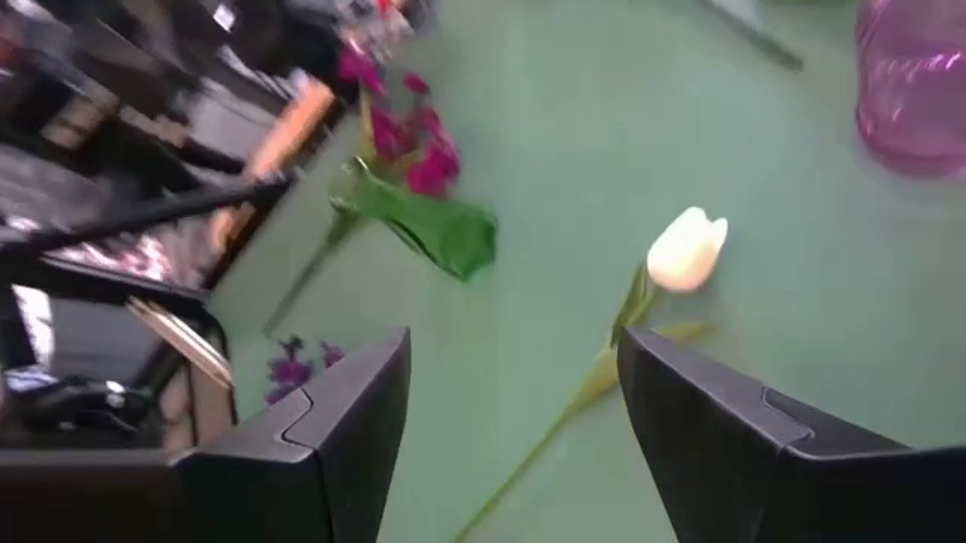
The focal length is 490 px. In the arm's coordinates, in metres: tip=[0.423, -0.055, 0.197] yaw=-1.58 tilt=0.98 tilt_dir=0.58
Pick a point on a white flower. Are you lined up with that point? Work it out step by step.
White flower: pixel (682, 255)
Where the gripper would land if lowered straight down: (748, 423)
Offset right in the image ≈ -0.010 m
Offset up in the image ≈ 0.086 m
Image right, in the arm's axes = (cos(yaw), sin(yaw)) = (cos(-1.58), sin(-1.58)) = (-0.009, -1.000)
Image up, in the arm's axes = (-sin(yaw), cos(yaw)) = (1.000, -0.009)
Move = offset right × image right + offset up × image up = -0.010 × (-0.009, -1.000) + 0.086 × (1.000, -0.009) = (0.086, 0.009) m
New position = tip + move = (0.423, -0.055) + (0.086, 0.009) = (0.509, -0.046) m
Distance to move = √(0.086² + 0.009²) = 0.086 m
Lined up (within 0.02 m)? 0.086 ≥ 0.02, so no
